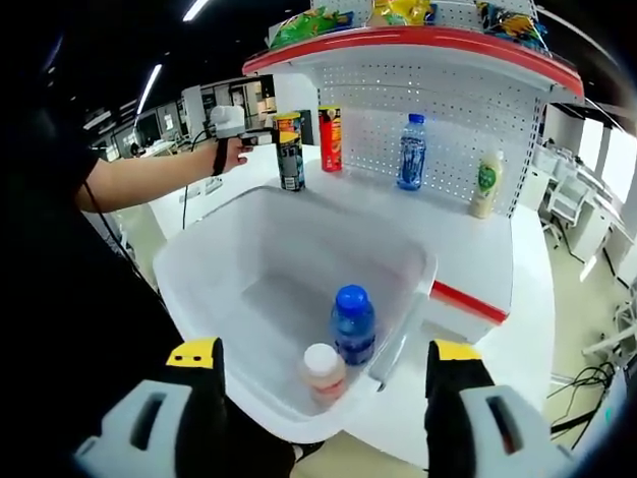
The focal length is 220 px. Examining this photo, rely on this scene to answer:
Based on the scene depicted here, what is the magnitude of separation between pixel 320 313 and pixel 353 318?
0.222 metres

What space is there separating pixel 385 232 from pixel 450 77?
458 mm

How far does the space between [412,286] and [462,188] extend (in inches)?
16.53

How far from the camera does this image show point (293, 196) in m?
0.428

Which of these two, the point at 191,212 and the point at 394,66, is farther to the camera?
the point at 191,212

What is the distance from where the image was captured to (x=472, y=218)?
1.395 feet

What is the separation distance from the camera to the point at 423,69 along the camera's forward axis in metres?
0.379

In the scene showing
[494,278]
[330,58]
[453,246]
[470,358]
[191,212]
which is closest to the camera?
[470,358]

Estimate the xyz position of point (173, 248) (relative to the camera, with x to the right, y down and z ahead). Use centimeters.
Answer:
(-28.1, 1.8, 34.6)

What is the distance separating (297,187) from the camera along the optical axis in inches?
21.99

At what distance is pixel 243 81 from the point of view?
5.205 m

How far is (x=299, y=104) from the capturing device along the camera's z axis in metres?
2.845

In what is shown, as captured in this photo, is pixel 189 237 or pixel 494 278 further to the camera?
pixel 189 237

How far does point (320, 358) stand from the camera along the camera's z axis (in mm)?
225

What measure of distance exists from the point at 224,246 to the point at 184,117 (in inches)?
293.91

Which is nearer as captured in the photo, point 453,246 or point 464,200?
point 453,246

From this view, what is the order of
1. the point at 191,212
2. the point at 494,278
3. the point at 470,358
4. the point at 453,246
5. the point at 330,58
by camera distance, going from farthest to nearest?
the point at 191,212 → the point at 330,58 → the point at 453,246 → the point at 494,278 → the point at 470,358

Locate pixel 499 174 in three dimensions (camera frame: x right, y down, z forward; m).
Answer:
(0.404, -0.147, 0.338)

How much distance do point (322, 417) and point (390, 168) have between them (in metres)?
0.653

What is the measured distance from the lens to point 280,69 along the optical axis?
1.574ft

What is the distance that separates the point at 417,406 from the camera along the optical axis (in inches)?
10.85

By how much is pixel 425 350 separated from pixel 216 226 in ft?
1.684

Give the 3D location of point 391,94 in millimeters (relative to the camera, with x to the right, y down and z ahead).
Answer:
(203, -415, 485)
